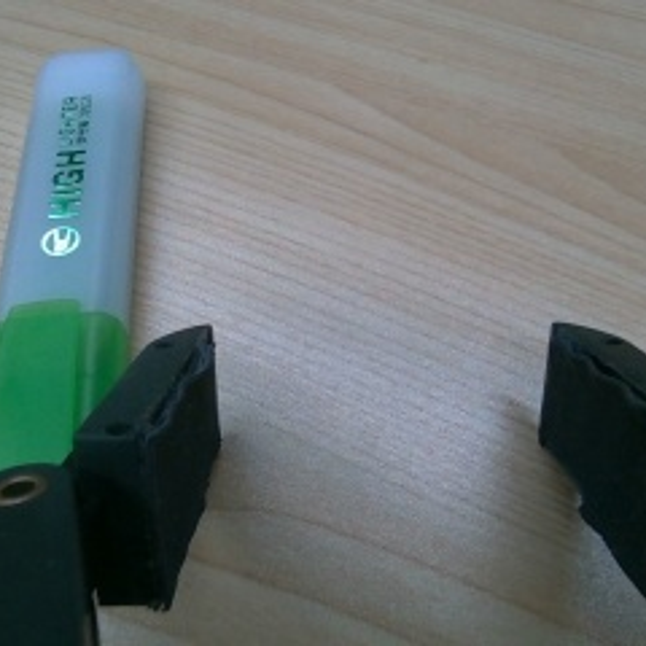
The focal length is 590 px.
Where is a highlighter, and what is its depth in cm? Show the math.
Pixel: (55, 356)
Edge pixels: (5, 268), (129, 292)
Size in the image = sqrt((129 - 5)^2 + (292 - 268)^2) = 126 px
Actual size: about 2.3 cm
Distance = focal length * actual size / size in the image = 590 * 2.3 / 126 = 10.8 cm
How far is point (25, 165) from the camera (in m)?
0.13
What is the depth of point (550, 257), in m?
0.13
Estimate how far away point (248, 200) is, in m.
0.14
